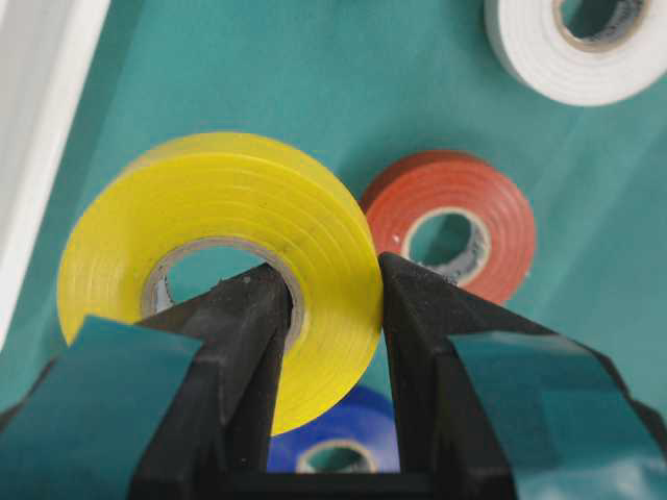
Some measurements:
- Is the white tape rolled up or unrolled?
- The white tape is rolled up.
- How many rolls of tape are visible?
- Four rolls of tape are visible.
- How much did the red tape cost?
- I can't tell from the photo what the red tape cost.
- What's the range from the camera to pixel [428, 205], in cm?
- That's 26.4 cm.
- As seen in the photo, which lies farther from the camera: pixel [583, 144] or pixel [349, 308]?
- Pixel [583, 144] is further.
